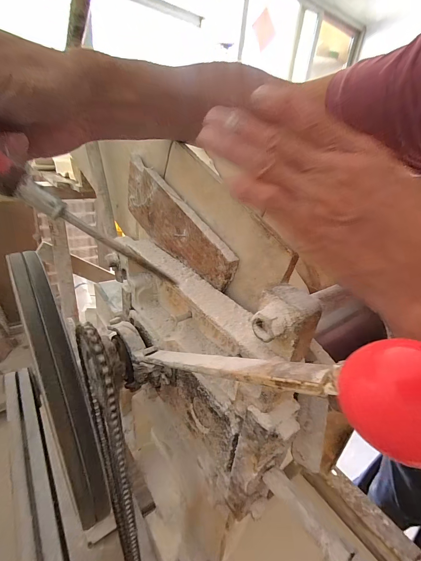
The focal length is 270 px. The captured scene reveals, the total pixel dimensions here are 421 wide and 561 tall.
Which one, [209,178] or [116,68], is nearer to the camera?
[116,68]

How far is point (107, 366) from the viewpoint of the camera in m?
0.307

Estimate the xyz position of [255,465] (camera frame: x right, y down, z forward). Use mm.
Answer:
(36, 150, 221)

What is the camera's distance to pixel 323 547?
0.193m

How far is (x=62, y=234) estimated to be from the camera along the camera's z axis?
72.7cm

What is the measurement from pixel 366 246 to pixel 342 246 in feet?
0.044

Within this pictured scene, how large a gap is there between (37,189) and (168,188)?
0.169 m

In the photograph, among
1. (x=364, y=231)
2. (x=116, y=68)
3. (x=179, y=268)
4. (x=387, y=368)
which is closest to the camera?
(x=387, y=368)

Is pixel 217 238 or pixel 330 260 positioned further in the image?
pixel 217 238

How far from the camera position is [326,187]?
17.6 centimetres

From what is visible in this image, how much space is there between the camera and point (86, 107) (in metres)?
0.206

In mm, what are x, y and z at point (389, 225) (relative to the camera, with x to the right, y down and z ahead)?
(106, -33, 161)

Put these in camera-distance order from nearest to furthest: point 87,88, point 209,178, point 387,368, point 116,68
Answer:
1. point 387,368
2. point 87,88
3. point 116,68
4. point 209,178

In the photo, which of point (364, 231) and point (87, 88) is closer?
point (364, 231)

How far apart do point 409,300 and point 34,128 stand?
0.886 feet

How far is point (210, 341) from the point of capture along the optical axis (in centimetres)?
29.8

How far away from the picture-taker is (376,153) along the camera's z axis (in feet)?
0.567

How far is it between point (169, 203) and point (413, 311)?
0.249 metres

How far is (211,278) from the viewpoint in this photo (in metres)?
0.288

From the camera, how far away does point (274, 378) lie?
0.441ft

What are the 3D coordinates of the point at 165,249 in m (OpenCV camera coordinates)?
(-0.057, -0.040, 0.350)

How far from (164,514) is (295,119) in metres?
0.630

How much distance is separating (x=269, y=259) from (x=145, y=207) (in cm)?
20.1
